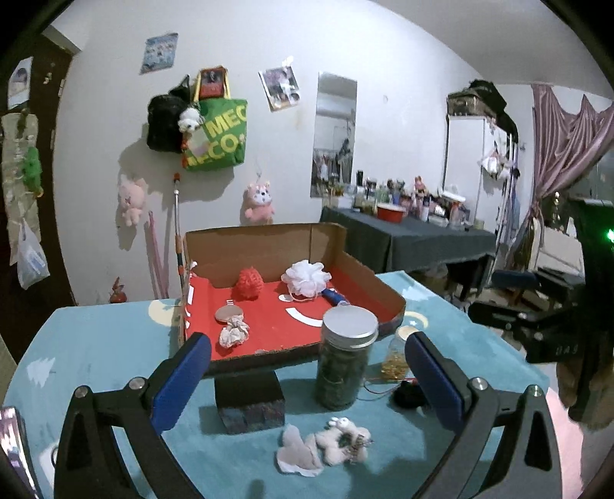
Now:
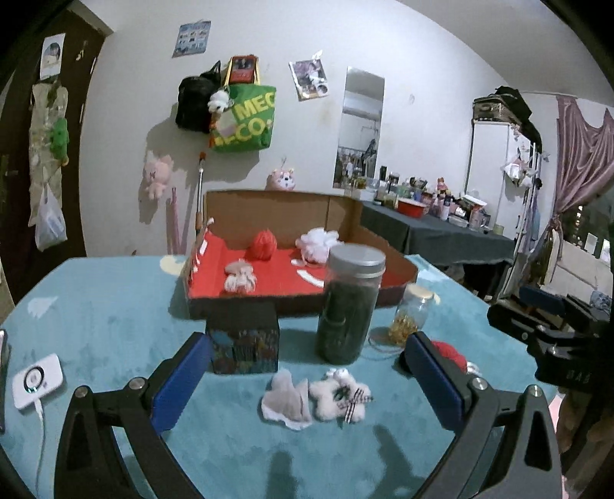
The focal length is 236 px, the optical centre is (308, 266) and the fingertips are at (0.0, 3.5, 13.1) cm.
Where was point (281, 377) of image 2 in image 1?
[291, 434]
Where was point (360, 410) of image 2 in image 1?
[363, 452]
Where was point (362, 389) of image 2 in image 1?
[362, 434]
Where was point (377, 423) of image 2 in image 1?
[378, 459]
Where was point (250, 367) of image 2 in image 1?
[260, 426]
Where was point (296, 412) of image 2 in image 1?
[309, 463]
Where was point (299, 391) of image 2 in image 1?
[308, 446]
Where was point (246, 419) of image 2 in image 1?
[265, 473]
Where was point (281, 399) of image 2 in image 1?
[294, 455]
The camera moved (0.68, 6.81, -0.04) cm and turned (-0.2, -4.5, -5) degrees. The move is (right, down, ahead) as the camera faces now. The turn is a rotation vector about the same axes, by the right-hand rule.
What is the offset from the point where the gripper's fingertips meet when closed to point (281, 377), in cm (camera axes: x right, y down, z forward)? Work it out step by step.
Match in image 1: (291, 434)
Lens distortion: too large to triangulate
Depth by eye ≈ 19.9 cm
Right of the camera ≈ -2.4 cm
Down from the camera ≈ 10.2 cm
From the fingertips = (right, down, depth) - fingertips = (-2.4, 10.2, 19.9) - (0.0, 3.5, 13.1) = (-2.4, 6.7, 6.8) cm
Between the fingers? no
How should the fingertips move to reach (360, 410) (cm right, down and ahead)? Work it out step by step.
Match in image 1: (363, 452)
Lens distortion: too large to triangulate
Depth by eye ≈ 17.8 cm
Right of the camera ≈ 4.7 cm
Down from the camera ≈ 12.8 cm
From the fingertips = (right, down, depth) - fingertips = (4.7, 12.8, 17.8) - (0.0, 3.5, 13.1) = (4.7, 9.3, 4.7) cm
Between the fingers? no
